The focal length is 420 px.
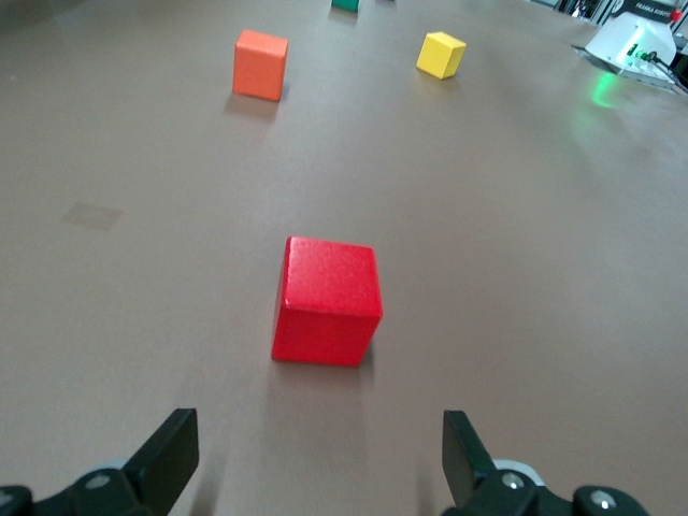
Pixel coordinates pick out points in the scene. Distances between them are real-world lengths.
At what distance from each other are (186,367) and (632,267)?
38.8 cm

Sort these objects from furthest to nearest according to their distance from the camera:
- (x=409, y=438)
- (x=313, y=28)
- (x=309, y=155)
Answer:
(x=313, y=28) → (x=309, y=155) → (x=409, y=438)

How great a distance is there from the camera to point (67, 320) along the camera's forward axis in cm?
21.1

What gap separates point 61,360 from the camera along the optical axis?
196 millimetres

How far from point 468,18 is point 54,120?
1.05 metres

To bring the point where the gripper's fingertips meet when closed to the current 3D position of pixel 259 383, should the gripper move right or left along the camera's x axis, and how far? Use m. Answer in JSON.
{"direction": "left", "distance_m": 0.034}

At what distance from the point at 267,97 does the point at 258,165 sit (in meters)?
0.13

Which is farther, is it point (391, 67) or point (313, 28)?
point (313, 28)

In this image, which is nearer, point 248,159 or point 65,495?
point 65,495

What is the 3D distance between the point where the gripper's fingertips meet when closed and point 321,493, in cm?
4.3

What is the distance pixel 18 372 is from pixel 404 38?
79.2 cm

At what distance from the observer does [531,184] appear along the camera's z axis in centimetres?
45.6

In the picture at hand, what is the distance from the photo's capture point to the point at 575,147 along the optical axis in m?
0.57

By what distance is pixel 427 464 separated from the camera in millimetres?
202

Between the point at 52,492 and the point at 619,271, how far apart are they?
0.42 meters

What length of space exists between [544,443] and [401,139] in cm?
33.2

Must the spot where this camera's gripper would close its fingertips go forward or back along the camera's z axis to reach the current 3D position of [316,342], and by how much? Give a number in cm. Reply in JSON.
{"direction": "forward", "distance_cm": 5.0}

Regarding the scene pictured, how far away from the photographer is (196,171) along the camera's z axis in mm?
327

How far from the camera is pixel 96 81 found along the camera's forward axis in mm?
390

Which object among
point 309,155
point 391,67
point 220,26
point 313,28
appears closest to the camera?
point 309,155

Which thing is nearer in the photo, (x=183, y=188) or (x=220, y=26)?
(x=183, y=188)

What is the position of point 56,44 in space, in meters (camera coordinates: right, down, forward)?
(-0.297, -0.223, 0.422)

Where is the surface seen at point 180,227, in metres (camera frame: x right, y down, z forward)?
(-0.112, -0.024, 0.278)

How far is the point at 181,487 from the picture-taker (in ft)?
0.44

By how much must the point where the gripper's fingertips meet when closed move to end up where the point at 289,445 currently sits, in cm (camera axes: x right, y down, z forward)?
(-1.7, 2.3, 2.9)

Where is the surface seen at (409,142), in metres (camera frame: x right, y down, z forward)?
(0.068, -0.132, 0.456)

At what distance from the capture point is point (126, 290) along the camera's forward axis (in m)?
0.23
